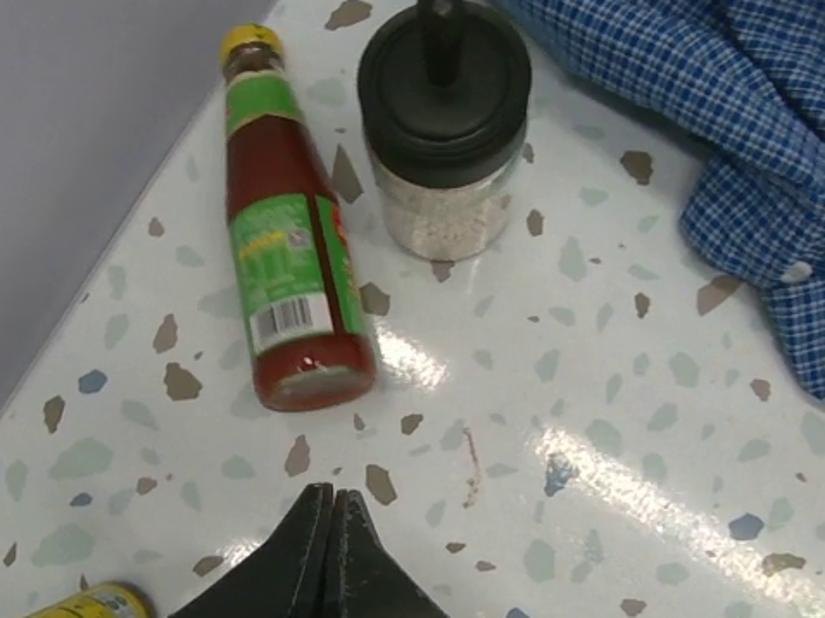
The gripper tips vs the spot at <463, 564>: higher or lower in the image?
Higher.
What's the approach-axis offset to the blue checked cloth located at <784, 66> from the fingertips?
20.9 cm.
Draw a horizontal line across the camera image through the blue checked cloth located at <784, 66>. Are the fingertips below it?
Yes.
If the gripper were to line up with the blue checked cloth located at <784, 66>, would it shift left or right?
Right.
